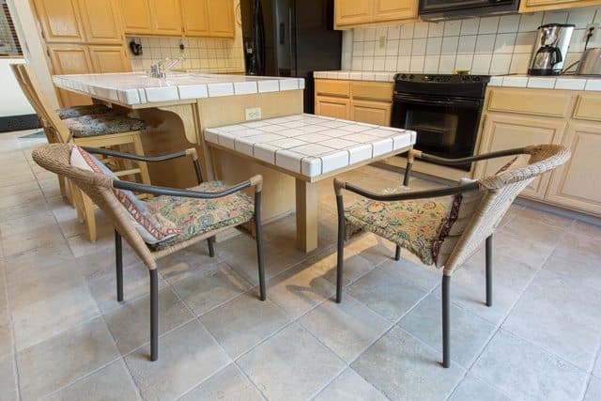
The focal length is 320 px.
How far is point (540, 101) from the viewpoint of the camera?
2.16 m

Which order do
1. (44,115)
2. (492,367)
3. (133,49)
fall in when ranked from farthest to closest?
(133,49) > (44,115) > (492,367)

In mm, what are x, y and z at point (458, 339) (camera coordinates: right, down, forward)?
(628, 551, 1270)

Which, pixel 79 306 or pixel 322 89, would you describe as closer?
pixel 79 306

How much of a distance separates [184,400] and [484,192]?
3.71 ft

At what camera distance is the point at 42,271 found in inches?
67.4

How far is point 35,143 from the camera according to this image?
4414 millimetres

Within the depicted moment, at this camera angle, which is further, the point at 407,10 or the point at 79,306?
the point at 407,10

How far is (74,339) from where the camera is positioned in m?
1.29

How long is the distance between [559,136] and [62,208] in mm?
3579

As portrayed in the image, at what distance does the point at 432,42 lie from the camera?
3107 mm

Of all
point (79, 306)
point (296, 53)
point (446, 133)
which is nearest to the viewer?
point (79, 306)

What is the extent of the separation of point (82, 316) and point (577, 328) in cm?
211

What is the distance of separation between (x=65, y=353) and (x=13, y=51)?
6058 millimetres

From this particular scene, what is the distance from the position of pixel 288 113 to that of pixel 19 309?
5.56 feet

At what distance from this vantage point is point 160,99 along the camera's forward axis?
150 cm

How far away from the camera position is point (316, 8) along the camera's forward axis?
3400 millimetres

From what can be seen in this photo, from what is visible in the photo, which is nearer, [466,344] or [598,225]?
[466,344]

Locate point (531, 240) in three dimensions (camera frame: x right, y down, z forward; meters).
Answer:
(1.42, 0.25, 1.97)

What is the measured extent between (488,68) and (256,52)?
2333 mm

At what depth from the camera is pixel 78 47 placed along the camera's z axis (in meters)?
3.64

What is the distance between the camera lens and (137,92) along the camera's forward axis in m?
1.43

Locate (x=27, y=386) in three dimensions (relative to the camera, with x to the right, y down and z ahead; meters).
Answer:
(-0.94, 0.64, 1.10)
